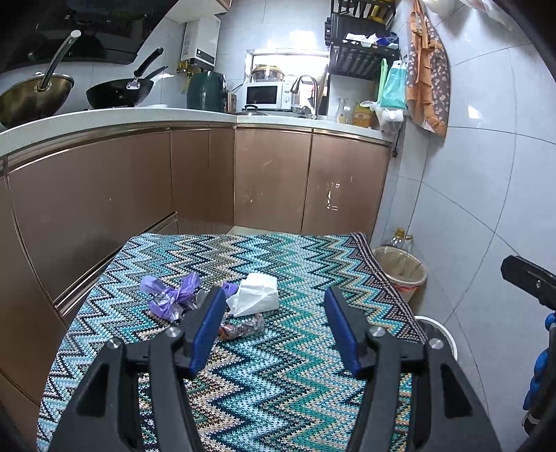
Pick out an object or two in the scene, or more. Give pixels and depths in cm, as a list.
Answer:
- small dark foil wrapper (242, 329): 26.2 cm
- white tissue (255, 294): 29.9 cm
- zigzag-patterned cloth (278, 376): 21.7 cm
- crumpled purple wrapper (170, 296): 27.3 cm

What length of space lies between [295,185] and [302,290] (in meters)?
0.94

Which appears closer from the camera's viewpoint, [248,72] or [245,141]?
[245,141]

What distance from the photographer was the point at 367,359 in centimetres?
6.5

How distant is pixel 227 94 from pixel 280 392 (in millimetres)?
1415

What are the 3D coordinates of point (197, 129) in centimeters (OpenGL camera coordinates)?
(-32.4, 43.6, -77.3)

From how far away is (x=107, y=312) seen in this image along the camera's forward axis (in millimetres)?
255

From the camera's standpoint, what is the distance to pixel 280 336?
275 mm

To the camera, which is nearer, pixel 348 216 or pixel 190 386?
pixel 190 386

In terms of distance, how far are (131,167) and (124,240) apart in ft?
0.69

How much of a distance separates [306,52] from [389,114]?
1185 mm

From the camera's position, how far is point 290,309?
1.058 feet

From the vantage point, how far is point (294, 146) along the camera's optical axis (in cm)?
112.6

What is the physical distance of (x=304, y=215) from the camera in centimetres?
129.8

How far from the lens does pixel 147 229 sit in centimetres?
61.2

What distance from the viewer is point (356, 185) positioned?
1.15 m

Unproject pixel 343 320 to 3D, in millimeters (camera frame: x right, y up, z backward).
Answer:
(30, -38, -85)

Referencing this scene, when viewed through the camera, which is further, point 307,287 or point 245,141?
point 245,141
